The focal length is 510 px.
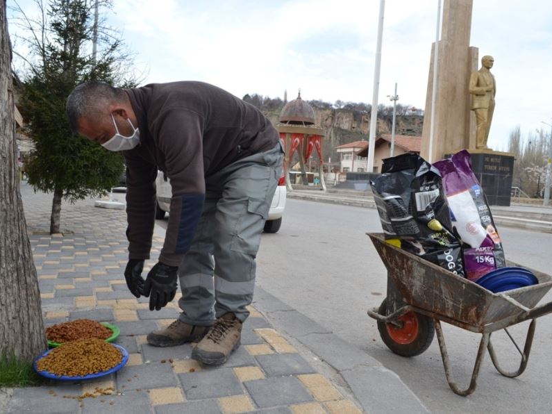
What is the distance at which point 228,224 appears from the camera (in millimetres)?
2645

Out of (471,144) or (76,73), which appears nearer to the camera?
(76,73)

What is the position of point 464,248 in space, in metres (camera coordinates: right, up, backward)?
(1.04, -0.23, -2.81)

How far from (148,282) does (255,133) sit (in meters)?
0.98

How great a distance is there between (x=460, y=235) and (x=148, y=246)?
173 cm

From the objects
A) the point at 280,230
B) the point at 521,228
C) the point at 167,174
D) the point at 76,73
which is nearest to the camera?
the point at 167,174

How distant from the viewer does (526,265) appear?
269 inches

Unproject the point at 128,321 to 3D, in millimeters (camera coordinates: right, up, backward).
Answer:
(-918, -712, -3176)

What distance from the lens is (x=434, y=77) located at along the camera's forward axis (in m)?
20.8

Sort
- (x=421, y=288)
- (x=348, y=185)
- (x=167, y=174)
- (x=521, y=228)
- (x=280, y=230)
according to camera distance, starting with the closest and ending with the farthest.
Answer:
1. (x=167, y=174)
2. (x=421, y=288)
3. (x=280, y=230)
4. (x=521, y=228)
5. (x=348, y=185)

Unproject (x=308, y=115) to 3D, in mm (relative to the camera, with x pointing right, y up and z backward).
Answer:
(2523, 7066, -39370)

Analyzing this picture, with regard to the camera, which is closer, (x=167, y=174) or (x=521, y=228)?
(x=167, y=174)

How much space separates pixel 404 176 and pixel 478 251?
0.58m

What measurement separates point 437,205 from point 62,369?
6.54ft

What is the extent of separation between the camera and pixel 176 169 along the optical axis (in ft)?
7.33

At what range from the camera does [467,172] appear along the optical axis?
287 cm

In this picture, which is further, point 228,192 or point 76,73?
point 76,73

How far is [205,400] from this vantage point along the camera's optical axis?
2.16m

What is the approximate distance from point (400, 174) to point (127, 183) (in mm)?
1522

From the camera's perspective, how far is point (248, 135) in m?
2.74

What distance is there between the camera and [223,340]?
2.61 m

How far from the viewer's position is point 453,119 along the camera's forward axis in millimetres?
21422

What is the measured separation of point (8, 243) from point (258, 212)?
1.19 meters
